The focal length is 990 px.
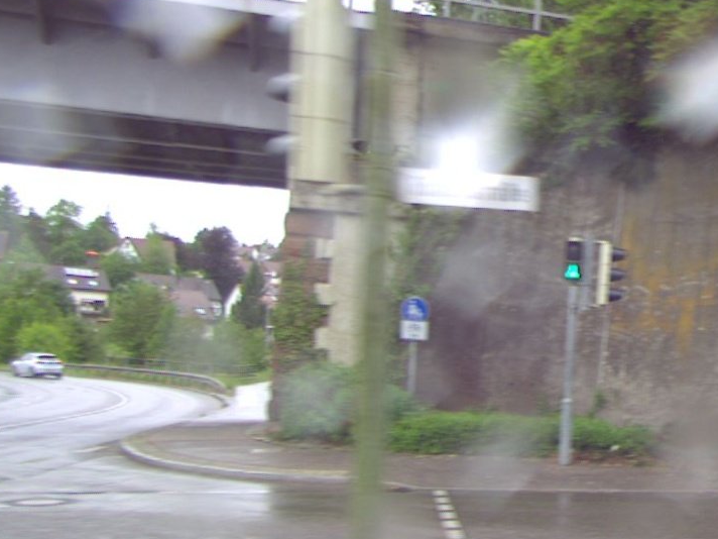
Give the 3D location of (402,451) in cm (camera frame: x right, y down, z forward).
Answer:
(69, 279, 1604)

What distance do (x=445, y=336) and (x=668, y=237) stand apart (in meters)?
4.06

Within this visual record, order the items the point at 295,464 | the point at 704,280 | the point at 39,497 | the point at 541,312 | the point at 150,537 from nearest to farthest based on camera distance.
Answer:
the point at 150,537 → the point at 39,497 → the point at 295,464 → the point at 704,280 → the point at 541,312

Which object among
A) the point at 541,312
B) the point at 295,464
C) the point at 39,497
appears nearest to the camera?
the point at 39,497

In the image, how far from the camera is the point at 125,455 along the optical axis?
59.4 ft

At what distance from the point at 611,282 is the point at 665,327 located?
1.25 meters

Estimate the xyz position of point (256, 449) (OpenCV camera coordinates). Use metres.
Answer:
(-1.63, 2.83, 16.80)

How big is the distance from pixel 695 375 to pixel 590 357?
6.16 feet

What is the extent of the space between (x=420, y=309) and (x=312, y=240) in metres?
4.59

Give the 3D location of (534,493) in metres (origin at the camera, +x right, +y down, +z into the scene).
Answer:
(2.67, 3.28, 14.99)

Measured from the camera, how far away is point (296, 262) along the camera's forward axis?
2073 cm

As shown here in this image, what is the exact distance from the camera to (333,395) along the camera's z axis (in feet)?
58.0

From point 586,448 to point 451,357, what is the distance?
4482 millimetres

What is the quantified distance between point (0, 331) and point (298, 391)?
69.8 m

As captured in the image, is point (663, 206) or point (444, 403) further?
point (444, 403)

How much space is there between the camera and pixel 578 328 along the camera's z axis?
660 inches

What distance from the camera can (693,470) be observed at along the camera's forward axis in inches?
527

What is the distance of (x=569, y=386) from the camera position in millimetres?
16551

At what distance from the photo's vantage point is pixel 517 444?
594 inches

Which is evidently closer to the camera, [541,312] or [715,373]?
[715,373]

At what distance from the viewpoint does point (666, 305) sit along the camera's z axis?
15880mm

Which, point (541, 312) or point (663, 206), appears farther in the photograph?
point (541, 312)

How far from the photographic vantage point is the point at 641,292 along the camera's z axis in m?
16.2
